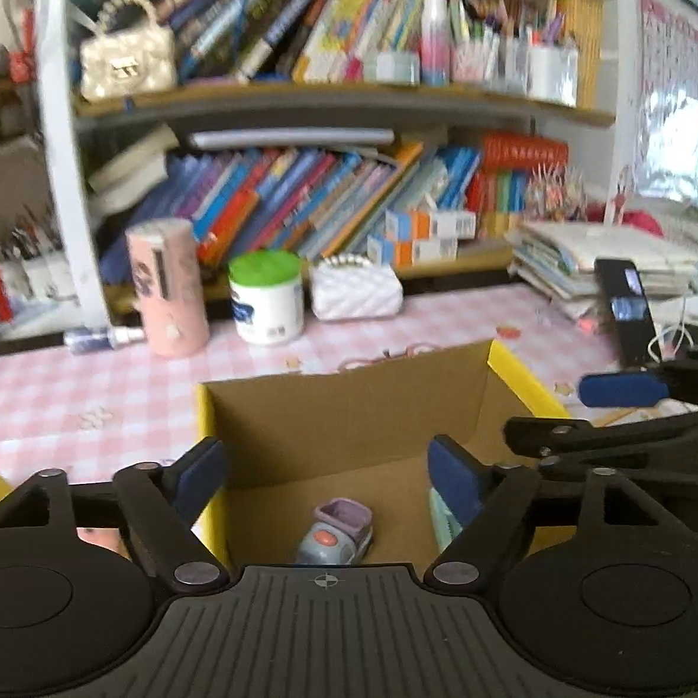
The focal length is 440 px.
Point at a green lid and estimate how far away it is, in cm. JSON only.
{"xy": [265, 269], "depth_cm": 54.3}
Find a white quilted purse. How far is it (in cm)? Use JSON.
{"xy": [356, 287], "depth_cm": 59.9}
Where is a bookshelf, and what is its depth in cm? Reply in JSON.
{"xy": [327, 107], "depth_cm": 64.3}
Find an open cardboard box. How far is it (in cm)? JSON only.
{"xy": [356, 420], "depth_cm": 35.3}
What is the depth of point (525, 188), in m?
0.74
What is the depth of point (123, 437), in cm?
41.8
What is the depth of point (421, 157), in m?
0.69
